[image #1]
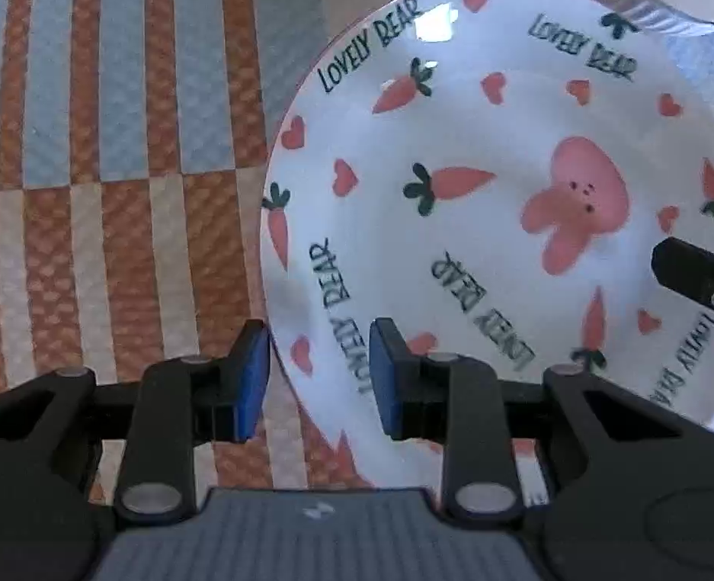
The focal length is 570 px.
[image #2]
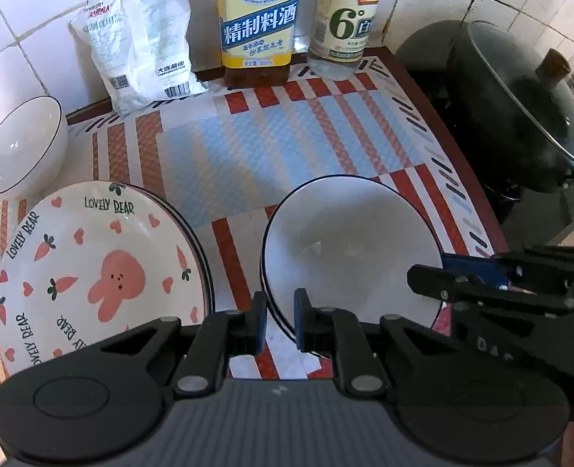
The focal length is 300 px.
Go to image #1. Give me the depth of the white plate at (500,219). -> 207 mm
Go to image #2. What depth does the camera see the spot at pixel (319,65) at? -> 304 mm
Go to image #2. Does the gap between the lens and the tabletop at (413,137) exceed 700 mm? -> No
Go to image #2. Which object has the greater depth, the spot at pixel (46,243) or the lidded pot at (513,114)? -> The lidded pot at (513,114)
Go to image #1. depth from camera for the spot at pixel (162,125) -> 206 mm
